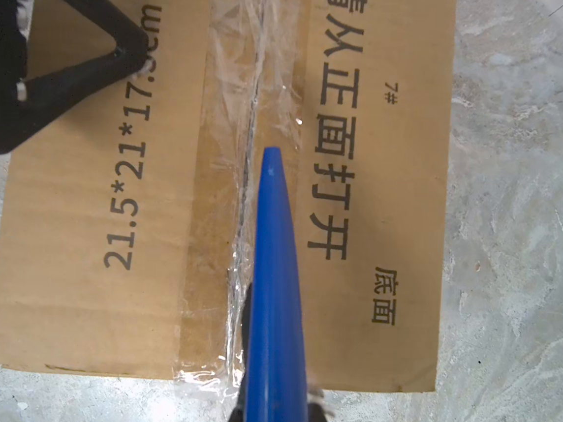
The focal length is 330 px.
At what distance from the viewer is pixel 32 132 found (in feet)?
0.389

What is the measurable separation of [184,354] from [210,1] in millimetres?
156

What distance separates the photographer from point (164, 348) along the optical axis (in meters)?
0.145

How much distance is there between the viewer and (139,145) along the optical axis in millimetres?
153

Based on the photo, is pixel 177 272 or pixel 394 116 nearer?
pixel 177 272

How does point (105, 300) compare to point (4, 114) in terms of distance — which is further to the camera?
point (105, 300)

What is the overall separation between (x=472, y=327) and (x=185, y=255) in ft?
1.209

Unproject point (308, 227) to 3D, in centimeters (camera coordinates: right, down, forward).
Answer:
(1.2, 0.9, 16.3)

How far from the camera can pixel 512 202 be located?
0.413 m

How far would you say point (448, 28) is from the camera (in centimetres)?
18.5

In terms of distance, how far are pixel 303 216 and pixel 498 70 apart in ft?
1.321

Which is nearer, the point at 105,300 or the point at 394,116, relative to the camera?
the point at 105,300

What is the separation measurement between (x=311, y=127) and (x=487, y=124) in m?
0.347

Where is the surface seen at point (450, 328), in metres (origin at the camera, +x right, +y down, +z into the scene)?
(0.192, 0.127, 0.378)

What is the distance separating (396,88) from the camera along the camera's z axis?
0.178 metres

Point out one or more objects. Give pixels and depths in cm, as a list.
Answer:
- box [95, 183]: 14.8 cm

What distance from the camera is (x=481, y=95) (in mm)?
422

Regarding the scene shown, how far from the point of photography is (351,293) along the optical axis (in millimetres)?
164
